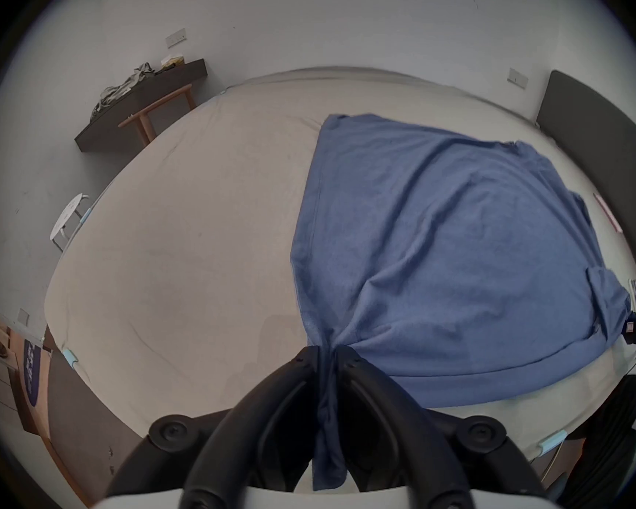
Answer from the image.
Tell me if point 195,126 is farther away than point 420,398. Answer yes or no.
yes
Is point 361,399 or point 254,354 the nearer one?
That would be point 361,399.
I'm wondering how far point 480,105 is from point 254,354. Give it in cm.
My estimate is 125.0 cm.
Hey, which is nearer the camera, point 480,105 or point 198,405?
Should be point 198,405.
